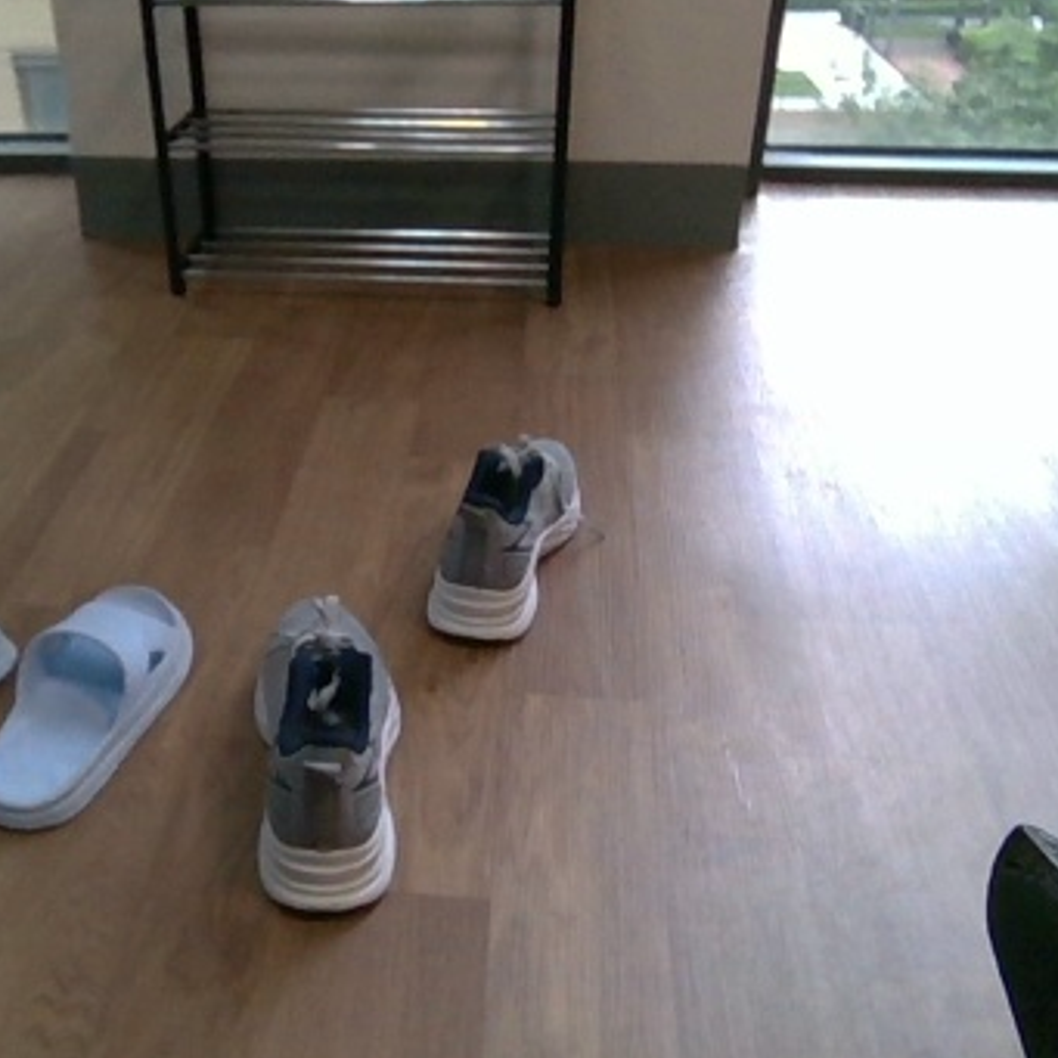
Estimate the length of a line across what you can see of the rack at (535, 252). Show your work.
Actual size ≈ 57.1 cm
Opposite edges: (147, 63), (569, 63)
Apparent size = 569 − 147 = 422 px
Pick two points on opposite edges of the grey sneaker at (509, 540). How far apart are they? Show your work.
Actual size ≈ 7.8 cm
Opposite edges: (453, 518), (542, 554)
Apparent size = √((542 − 453)² + (554 − 518)²) = 96 px
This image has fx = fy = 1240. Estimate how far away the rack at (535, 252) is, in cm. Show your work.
Depth = focal length × actual size ÷ apparent size = 1240 × 57.1 ÷ 422 = 167.8 cm
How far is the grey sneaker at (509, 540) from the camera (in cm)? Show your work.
Depth = focal length × actual size ÷ apparent size = 1240 × 7.8 ÷ 96 = 100.8 cm
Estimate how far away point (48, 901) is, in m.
0.766
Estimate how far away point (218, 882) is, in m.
0.777
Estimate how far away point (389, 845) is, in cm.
77.8
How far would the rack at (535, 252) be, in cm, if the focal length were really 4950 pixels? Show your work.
Depth = focal length × actual size ÷ apparent size = 4950 × 57.1 ÷ 422 = 669.8 cm
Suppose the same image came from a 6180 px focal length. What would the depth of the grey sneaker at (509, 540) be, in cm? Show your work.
Depth = focal length × actual size ÷ apparent size = 6180 × 7.8 ÷ 96 = 502.1 cm
